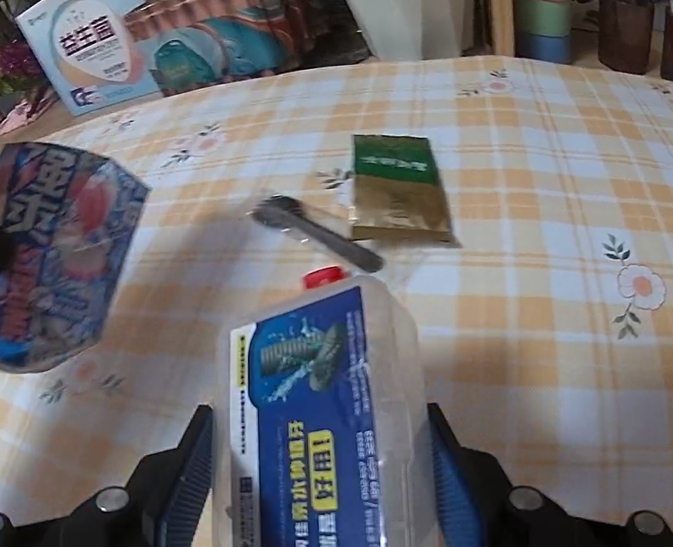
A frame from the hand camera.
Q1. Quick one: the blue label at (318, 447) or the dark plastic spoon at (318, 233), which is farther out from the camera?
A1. the dark plastic spoon

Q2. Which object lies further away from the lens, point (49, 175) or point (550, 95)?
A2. point (550, 95)

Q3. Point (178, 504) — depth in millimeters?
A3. 77 millimeters

